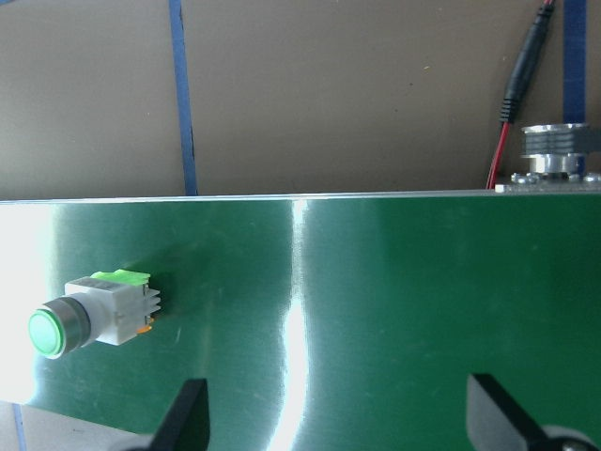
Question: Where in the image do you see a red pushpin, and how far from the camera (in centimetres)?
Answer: No red pushpin in view, so I can't say.

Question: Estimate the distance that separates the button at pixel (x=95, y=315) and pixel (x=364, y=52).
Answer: 21.4 cm.

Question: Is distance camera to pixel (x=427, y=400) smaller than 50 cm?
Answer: Yes.

